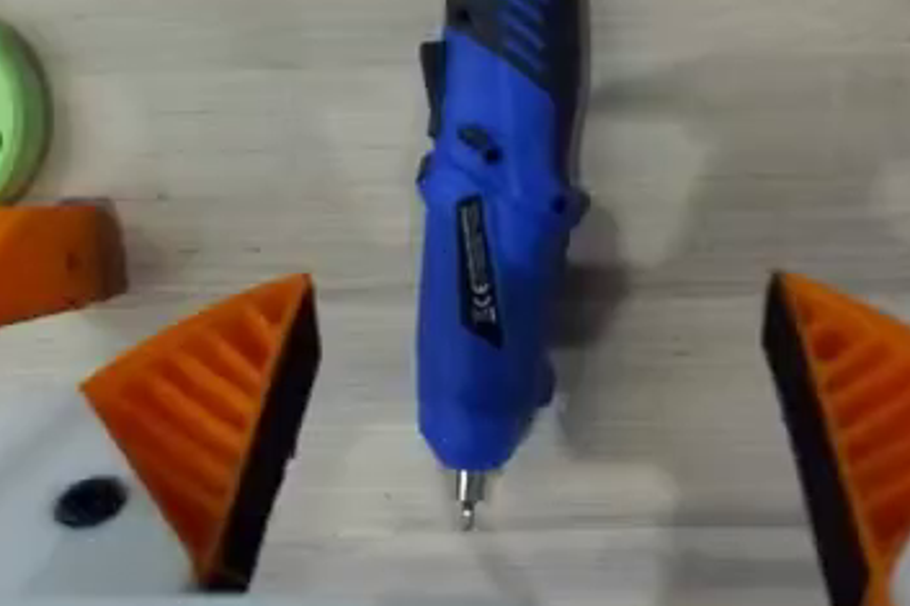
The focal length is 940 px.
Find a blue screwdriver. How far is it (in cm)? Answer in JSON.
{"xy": [503, 73], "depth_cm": 31.7}
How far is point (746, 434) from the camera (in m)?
0.36
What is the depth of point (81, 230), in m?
0.35
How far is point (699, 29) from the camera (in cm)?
34.8
